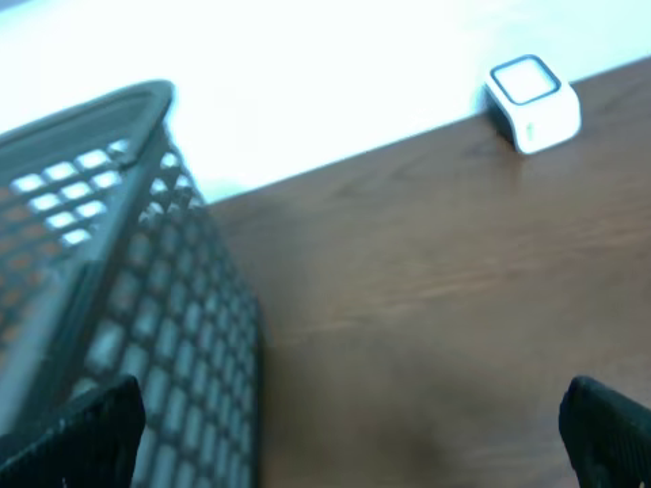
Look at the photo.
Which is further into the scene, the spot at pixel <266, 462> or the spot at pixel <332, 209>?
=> The spot at pixel <332, 209>.
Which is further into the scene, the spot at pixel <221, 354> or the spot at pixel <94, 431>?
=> The spot at pixel <221, 354>.
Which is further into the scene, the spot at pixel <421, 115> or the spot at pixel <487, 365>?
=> The spot at pixel <421, 115>.
